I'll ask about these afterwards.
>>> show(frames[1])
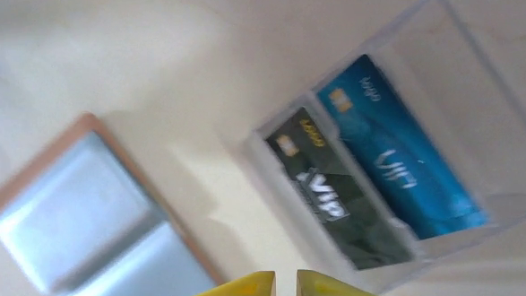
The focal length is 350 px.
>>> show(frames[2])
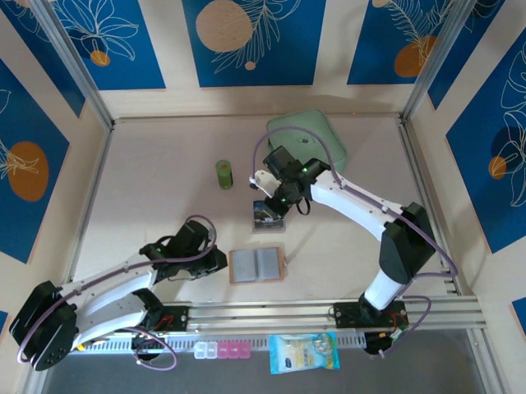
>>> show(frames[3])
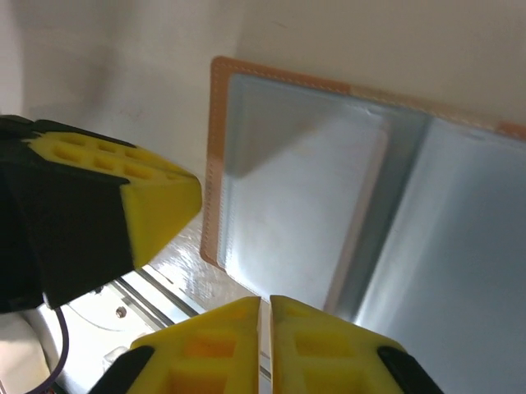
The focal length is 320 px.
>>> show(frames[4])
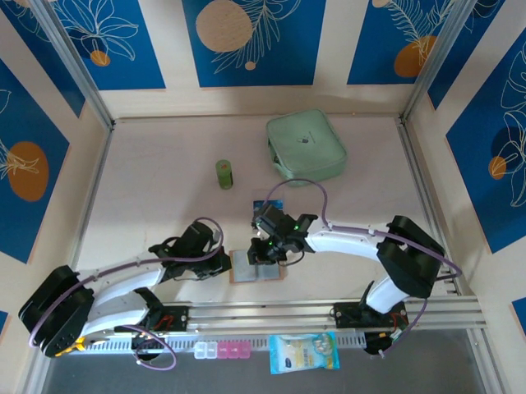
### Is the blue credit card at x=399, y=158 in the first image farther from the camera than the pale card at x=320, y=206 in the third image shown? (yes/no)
yes

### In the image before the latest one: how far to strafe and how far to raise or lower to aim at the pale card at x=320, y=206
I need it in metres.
right 0.020 metres; up 0.017 metres

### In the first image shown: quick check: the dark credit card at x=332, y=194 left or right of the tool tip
right

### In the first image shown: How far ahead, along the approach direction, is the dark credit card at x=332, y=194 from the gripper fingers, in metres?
0.087 metres

